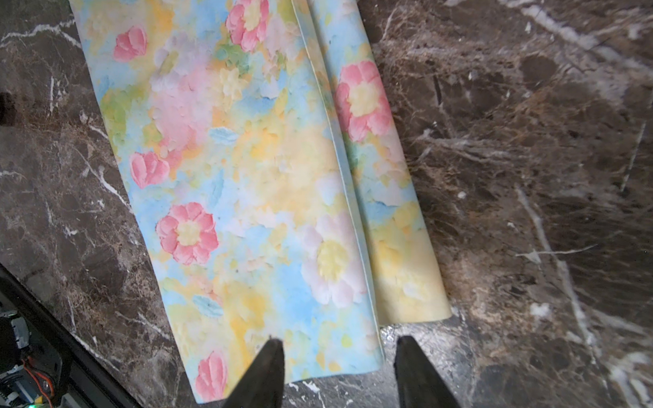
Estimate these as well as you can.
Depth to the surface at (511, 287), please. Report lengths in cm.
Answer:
approx. 14.3 cm
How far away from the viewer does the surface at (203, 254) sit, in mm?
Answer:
approx. 206 mm
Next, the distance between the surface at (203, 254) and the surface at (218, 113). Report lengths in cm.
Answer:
approx. 9.7 cm
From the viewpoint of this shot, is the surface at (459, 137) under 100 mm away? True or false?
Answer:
false
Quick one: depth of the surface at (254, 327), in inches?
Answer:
approx. 7.5 in
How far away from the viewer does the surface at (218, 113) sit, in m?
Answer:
approx. 0.198 m
